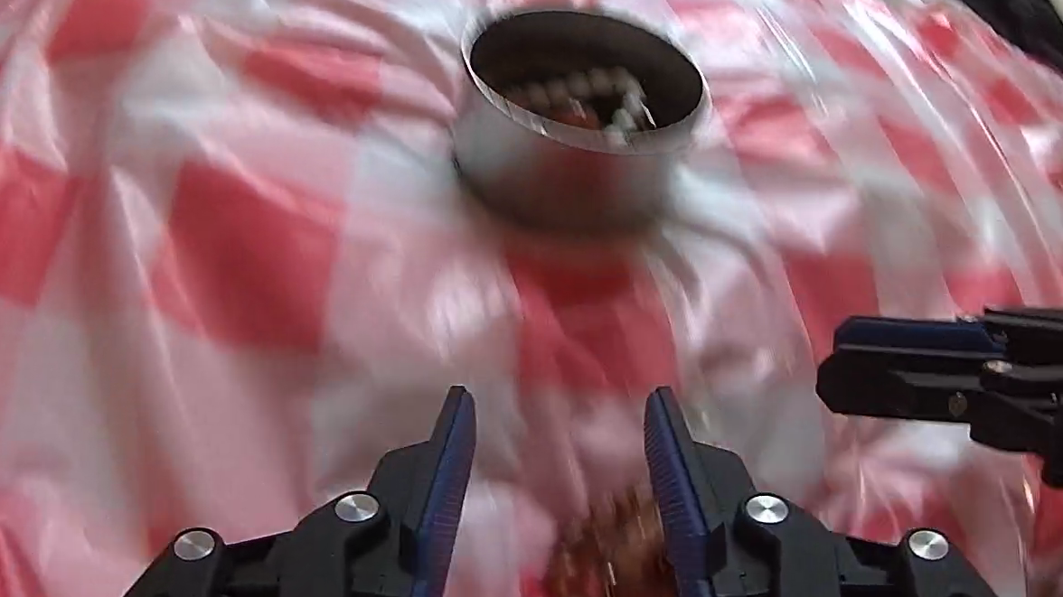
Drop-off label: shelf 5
(1) Before I do anything, I need to know how wide the round tin at 578,145 is.
Solution: Something like 3.4 inches.
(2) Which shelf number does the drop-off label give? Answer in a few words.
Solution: Shelf 5
(3) Camera-to-round tin at 578,145 range?
Solution: Roughly 7.1 inches.
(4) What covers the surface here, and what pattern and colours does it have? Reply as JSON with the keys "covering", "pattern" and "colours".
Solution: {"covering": "shiny, wrinkled tablecloth-like sheet", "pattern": "checkered", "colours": ["red", "white"]}
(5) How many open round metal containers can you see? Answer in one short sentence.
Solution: There is one open round metal container.
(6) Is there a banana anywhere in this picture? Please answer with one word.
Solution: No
